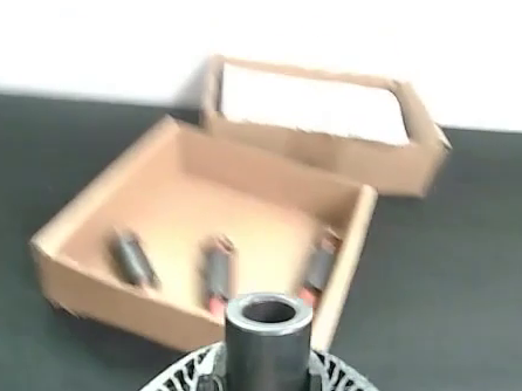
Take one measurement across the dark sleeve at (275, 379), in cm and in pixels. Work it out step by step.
Real size ~ 1.9 cm
Edge pixels: (226, 379), (309, 380)
Size in the image = sqrt((309 - 226)**2 + (380 - 379)**2) = 83 px
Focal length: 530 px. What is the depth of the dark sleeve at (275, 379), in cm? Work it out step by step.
Distance from the camera = focal length * real size / size in the image = 530 * 1.9 / 83 = 12.1 cm
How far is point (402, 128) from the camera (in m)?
0.443
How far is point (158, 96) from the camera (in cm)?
47.1
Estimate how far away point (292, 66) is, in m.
0.463
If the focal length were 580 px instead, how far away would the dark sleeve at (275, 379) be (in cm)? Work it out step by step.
Distance from the camera = focal length * real size / size in the image = 580 * 1.9 / 83 = 13.3 cm
